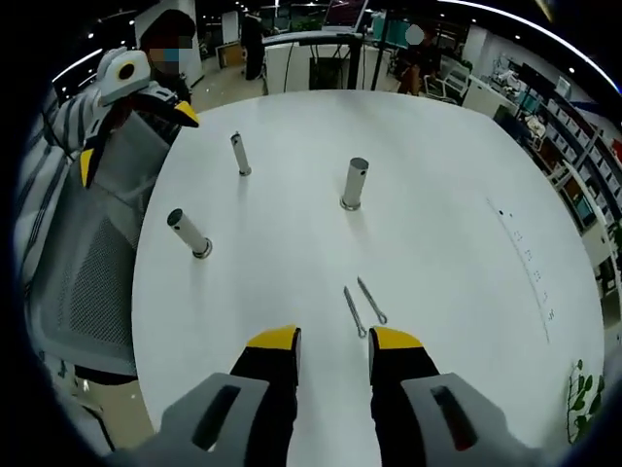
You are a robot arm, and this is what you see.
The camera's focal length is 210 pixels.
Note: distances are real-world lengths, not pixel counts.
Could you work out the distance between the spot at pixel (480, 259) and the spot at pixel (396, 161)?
About 19.6 cm.
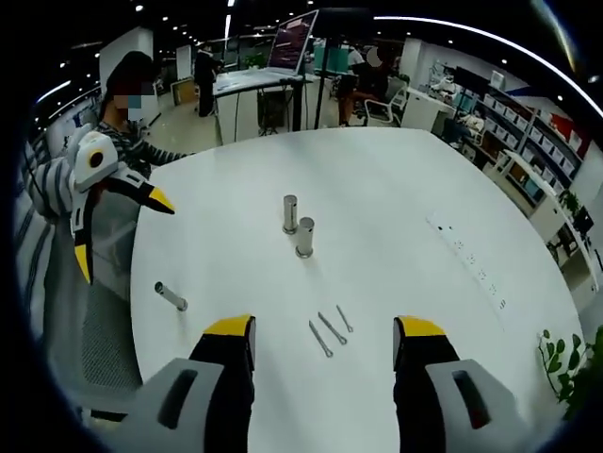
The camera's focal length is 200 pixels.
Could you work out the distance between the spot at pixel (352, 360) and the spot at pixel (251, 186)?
About 35.1 cm.
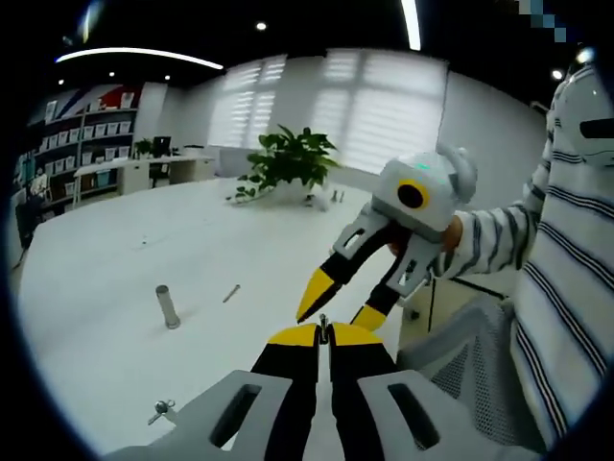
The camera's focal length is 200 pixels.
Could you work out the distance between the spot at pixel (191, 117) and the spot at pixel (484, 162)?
About 570.8 cm.
